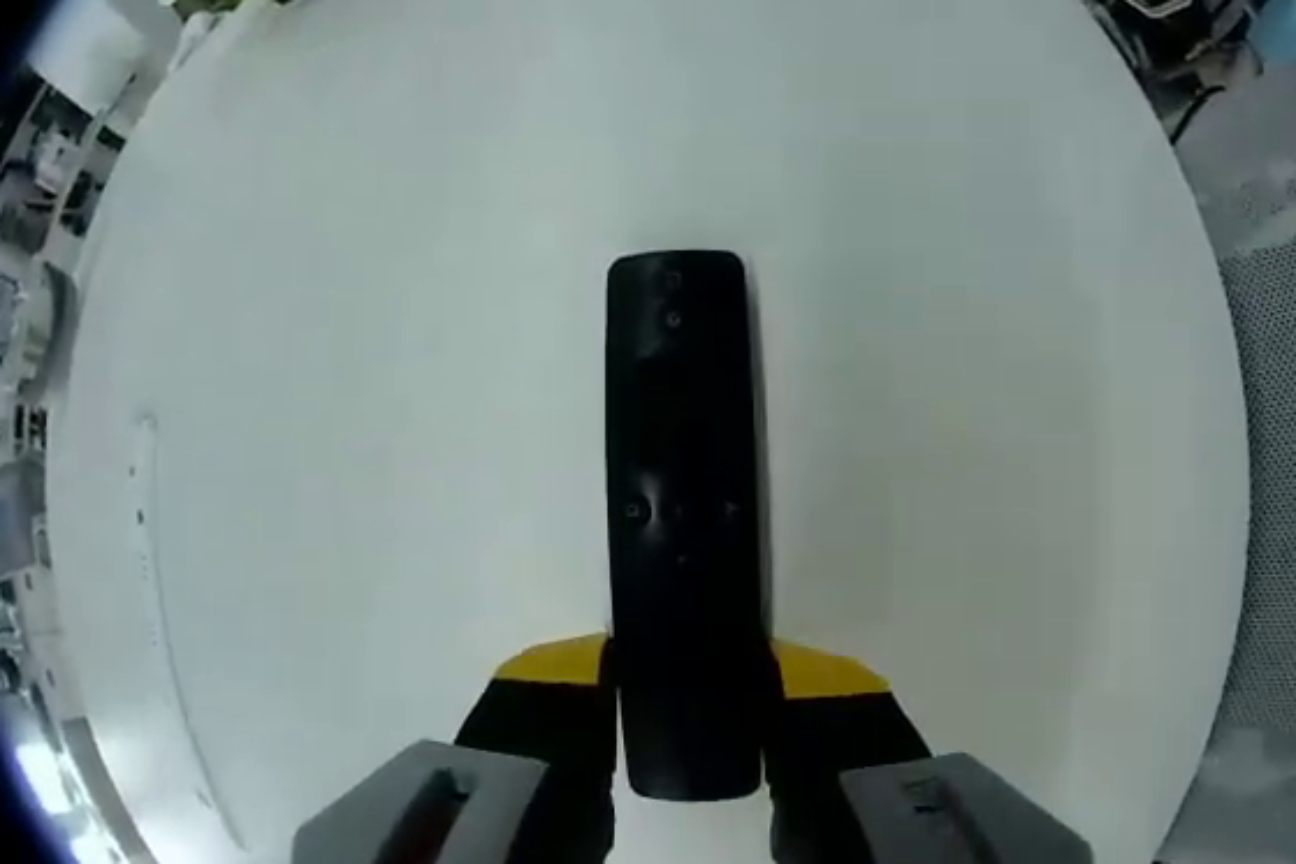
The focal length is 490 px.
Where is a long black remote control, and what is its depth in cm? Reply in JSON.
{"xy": [694, 661], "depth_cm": 10.1}
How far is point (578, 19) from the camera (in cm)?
16.7
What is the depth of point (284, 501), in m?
0.138
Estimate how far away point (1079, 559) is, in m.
0.121
